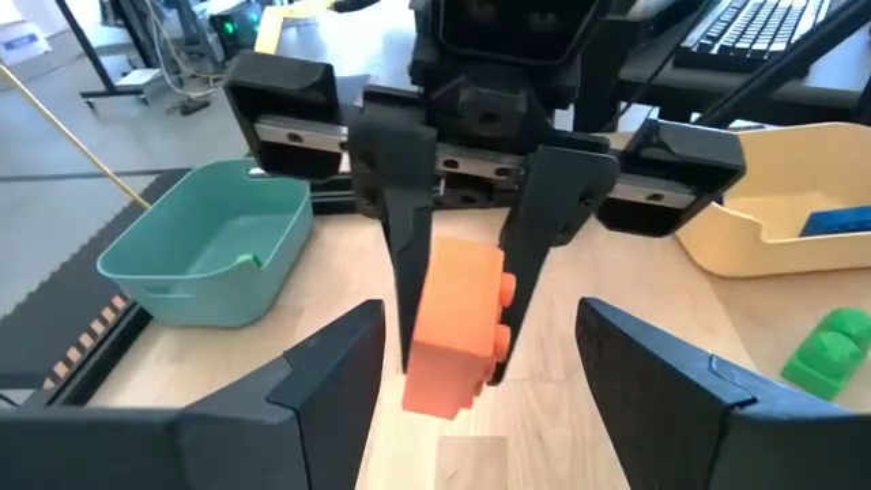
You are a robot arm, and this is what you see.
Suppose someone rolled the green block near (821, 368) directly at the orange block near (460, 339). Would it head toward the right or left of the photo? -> left
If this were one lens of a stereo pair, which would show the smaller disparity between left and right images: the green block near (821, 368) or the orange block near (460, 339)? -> the green block
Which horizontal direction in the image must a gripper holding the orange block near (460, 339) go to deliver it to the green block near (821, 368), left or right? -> right
